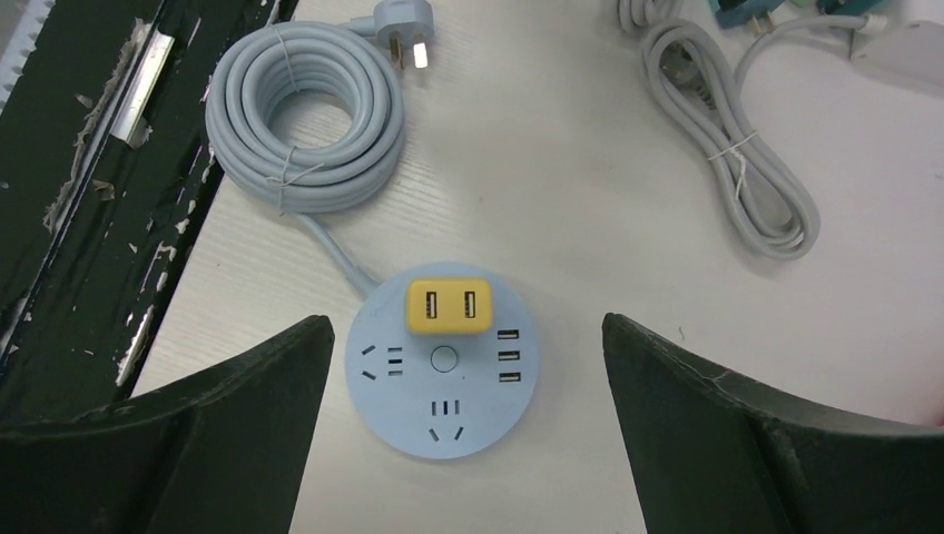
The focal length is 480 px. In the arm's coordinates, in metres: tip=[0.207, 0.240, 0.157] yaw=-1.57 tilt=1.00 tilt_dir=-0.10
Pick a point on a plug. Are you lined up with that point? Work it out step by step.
Plug: at (449, 308)
Going straight down, the gripper lands at: (440, 322)
Error right in the image ≈ 0.004 m
Error up in the image ≈ 0.006 m
Image right, in the arm's axes = (cos(yaw), sin(yaw)) = (cos(-1.57), sin(-1.57)) = (0.001, -1.000)
Image up, in the arm's axes = (-sin(yaw), cos(yaw)) = (1.000, 0.001)
Move = error right × image right + error up × image up = 0.004 × (0.001, -1.000) + 0.006 × (1.000, 0.001) = (0.006, -0.004) m
Goal = tip + move = (0.207, 0.240) + (0.006, -0.004) = (0.213, 0.236) m
Distance to move = √(0.006² + (-0.004)²) = 0.007 m
Lined up (within 0.02 m)? 0.007 < 0.02, so yes
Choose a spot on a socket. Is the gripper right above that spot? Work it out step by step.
Socket: at (443, 384)
Going straight down, the gripper lands at: (440, 322)
Error right in the image ≈ 0.007 m
Error up in the image ≈ -0.034 m
Image right, in the arm's axes = (cos(yaw), sin(yaw)) = (cos(-1.57), sin(-1.57)) = (0.001, -1.000)
Image up, in the arm's axes = (-sin(yaw), cos(yaw)) = (1.000, 0.001)
Move = error right × image right + error up × image up = 0.007 × (0.001, -1.000) + (-0.034) × (1.000, 0.001) = (-0.034, -0.007) m
Goal = tip + move = (0.207, 0.240) + (-0.034, -0.007) = (0.173, 0.233) m
Distance to move = √((-0.034)² + (-0.007)²) = 0.035 m
Lined up (within 0.02 m)? 0.035 ≥ 0.02, so no
